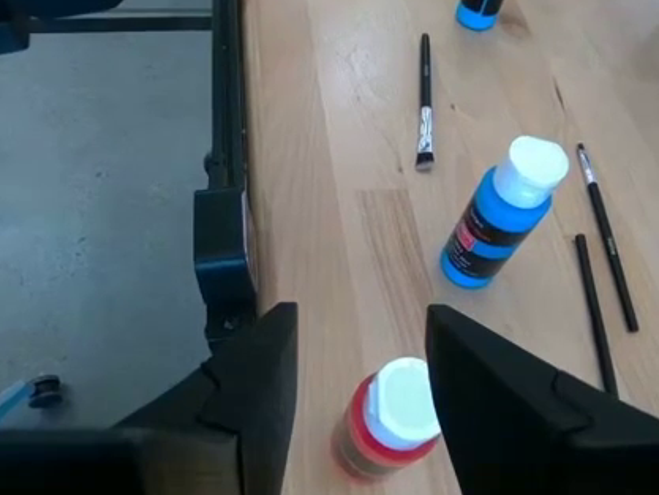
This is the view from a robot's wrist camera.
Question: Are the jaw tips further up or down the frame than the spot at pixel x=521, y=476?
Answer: up

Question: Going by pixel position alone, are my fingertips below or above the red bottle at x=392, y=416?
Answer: above

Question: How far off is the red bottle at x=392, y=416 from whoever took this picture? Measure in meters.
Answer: 0.161 m

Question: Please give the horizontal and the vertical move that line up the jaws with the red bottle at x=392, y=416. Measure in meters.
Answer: 0.012 m to the right; 0.053 m down

